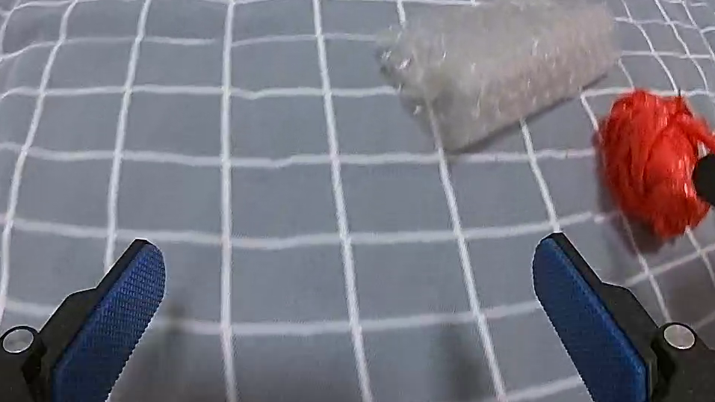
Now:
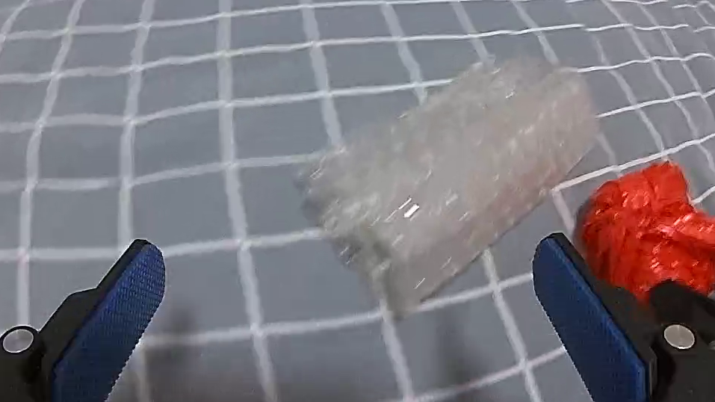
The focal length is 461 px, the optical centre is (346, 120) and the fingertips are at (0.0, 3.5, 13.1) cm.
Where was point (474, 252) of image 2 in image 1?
[517, 114]
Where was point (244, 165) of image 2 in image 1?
[329, 37]
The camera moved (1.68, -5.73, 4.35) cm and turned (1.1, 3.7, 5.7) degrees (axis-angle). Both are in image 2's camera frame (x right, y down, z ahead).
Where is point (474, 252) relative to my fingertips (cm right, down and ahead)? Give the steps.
Same point in image 1: (517, 114)
Lens distortion: small
Without the rotation = (517, 114) rotated by (-1.1, -3.7, -5.7) degrees = (483, 108)
Disparity in y = 108 - 252 = -144 px
Pixels from centre = 108 - 120 = -12 px
Depth = (focal length * move down - pixels from centre * move ahead) / disparity = (461 * (-5.73) - (-12) * 4.35) / (-144) = (-2641.53 - (-52.2)) / (-144) = -2589.33 / (-144) = 18.0 cm
Right of the camera: about 5.3 cm
Down from the camera: about 5.5 cm
Offset = (right, down, depth) - fingertips = (5.3, 5.5, 18.0) - (0.0, 3.5, 13.1) = (5.3, 2.0, 4.9) cm
If I closed now, would that point be between the fingertips? no
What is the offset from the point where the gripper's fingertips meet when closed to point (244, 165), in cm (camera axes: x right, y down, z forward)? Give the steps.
Same point in image 1: (329, 37)
Lens distortion: small
Without the rotation = (329, 37) rotated by (-1.1, -3.7, -5.7) degrees = (291, 49)
Disparity in y = 49 - 165 = -116 px
Pixels from centre = 49 - 120 = -71 px
Depth = (focal length * move down - pixels from centre * move ahead) / disparity = (461 * (-5.73) - (-71) * 4.35) / (-116) = (-2641.53 - (-308.85)) / (-116) = -2332.68 / (-116) = 20.1 cm
Right of the camera = (x - centre x) * depth / focal length = (244 - 346) * 20.1 / 461 = -4.4 cm
Down from the camera = (y - centre y) * depth / focal length = (165 - 120) * 20.1 / 461 = 2.0 cm
Offset = (right, down, depth) - fingertips = (-4.4, 2.0, 20.1) - (0.0, 3.5, 13.1) = (-4.4, -1.5, 7.0) cm
If I closed now, would that point be between the fingertips? no
